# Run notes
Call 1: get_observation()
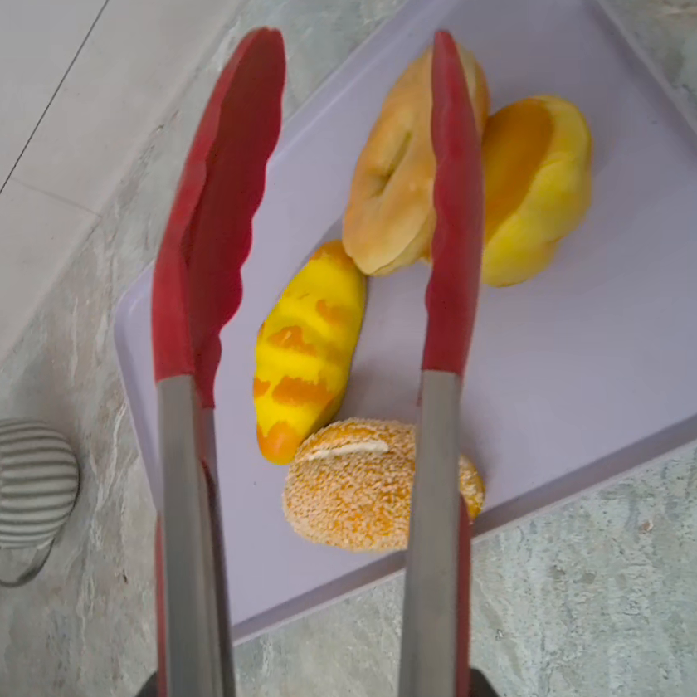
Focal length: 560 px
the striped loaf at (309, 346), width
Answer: For the striped loaf at (309, 346), the width is 0.057 m.
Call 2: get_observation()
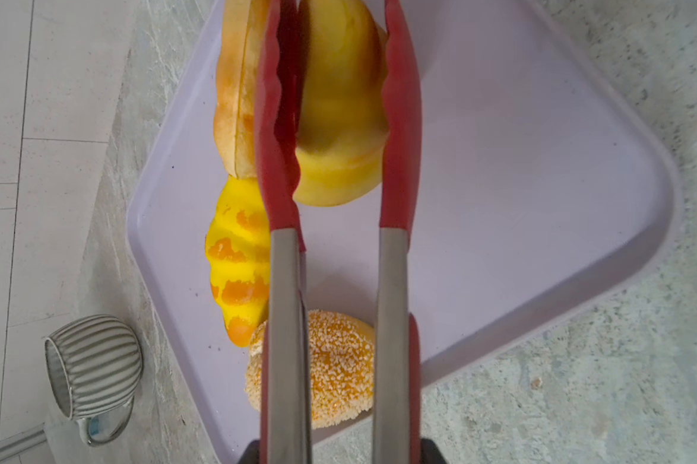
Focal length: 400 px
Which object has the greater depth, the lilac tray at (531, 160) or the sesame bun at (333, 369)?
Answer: Comparing how far the lilac tray at (531, 160) and the sesame bun at (333, 369) are from the camera, the farther is the sesame bun.
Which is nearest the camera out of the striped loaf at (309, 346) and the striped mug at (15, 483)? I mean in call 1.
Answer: Of the striped loaf at (309, 346) and the striped mug at (15, 483), the shallower in depth is the striped loaf.
